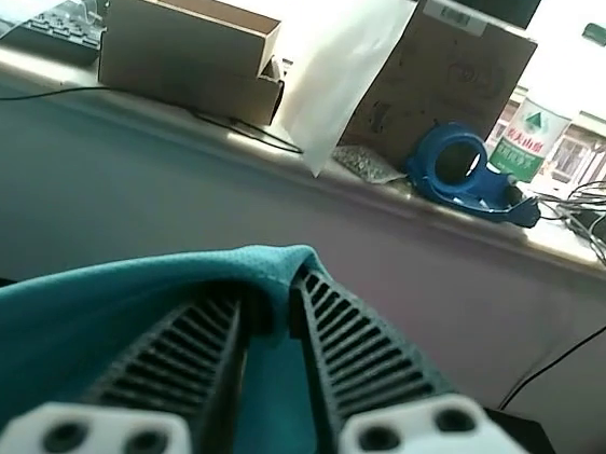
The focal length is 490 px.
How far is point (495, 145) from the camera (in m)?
0.64
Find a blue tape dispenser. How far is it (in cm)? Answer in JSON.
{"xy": [469, 169], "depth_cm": 60.8}
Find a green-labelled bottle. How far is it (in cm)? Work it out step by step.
Location: (529, 142)
Edges: (531, 85), (575, 115)
Apparent span = sqrt((575 - 531)**2 + (115 - 85)**2) = 53 px
Actual span ~ 6.0 cm
Depth = focal length * actual span / apparent span = 490 * 6.0 / 53 = 55.5 cm
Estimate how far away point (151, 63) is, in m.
0.53
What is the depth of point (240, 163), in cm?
53.8
